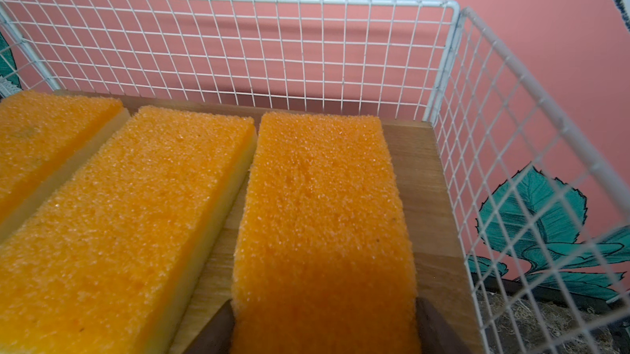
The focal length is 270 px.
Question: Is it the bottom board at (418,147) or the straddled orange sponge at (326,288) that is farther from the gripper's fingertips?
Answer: bottom board

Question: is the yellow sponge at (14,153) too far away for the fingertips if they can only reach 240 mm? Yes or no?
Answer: no

